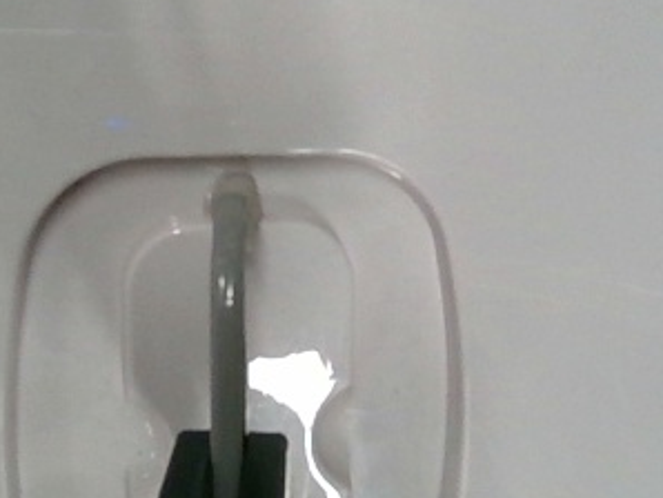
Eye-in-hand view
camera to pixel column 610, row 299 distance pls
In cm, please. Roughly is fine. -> around 19 centimetres
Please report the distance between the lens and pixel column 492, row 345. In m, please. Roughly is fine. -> around 0.19 metres
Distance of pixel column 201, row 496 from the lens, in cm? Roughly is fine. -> around 14 centimetres
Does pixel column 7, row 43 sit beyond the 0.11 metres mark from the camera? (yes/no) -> yes
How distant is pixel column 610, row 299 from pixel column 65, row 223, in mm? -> around 116 millimetres
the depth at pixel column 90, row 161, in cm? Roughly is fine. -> around 17 centimetres
